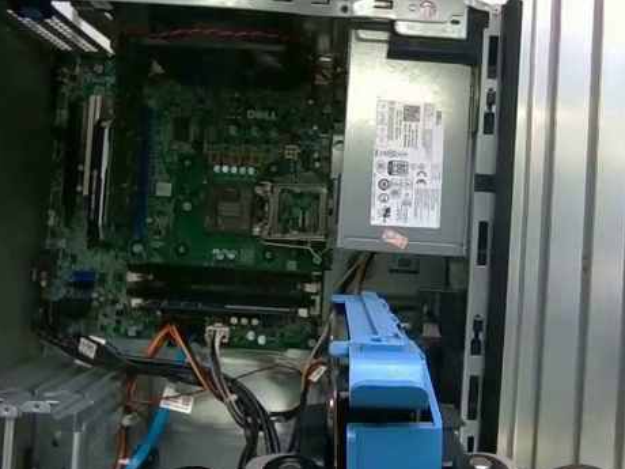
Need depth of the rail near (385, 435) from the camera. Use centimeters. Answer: 12.1
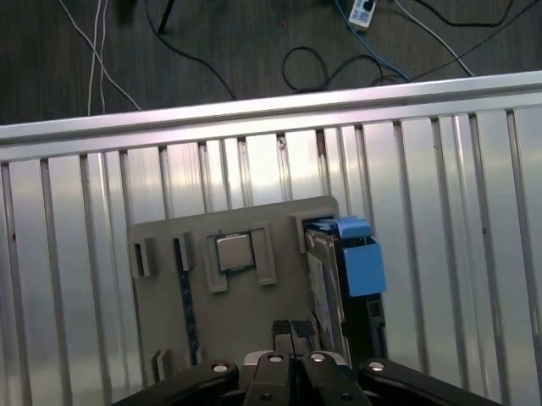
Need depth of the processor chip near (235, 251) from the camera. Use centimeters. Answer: 31.9
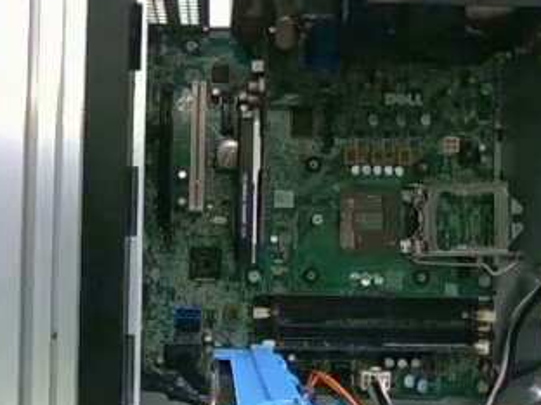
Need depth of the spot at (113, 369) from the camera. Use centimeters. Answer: 29.7
